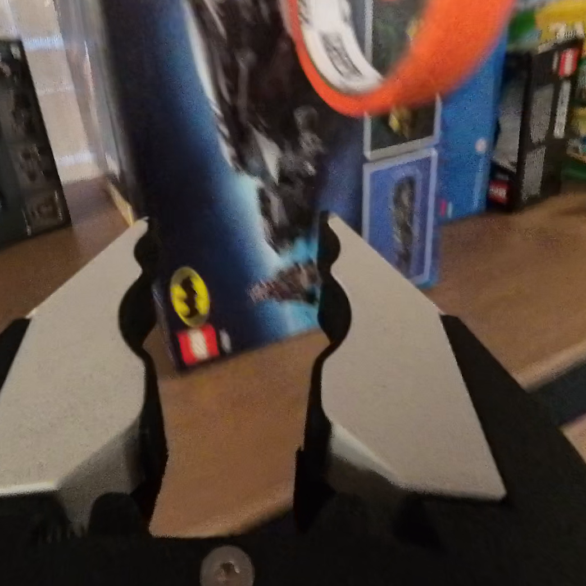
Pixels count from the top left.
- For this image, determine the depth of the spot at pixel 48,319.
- ~3.4 inches
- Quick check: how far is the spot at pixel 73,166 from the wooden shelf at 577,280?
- ~24.8 inches
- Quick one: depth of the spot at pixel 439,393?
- ~3.2 inches
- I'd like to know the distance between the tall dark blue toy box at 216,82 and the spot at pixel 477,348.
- ~6.4 inches
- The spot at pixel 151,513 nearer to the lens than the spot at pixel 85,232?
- yep
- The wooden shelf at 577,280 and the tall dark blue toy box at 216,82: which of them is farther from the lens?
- the wooden shelf
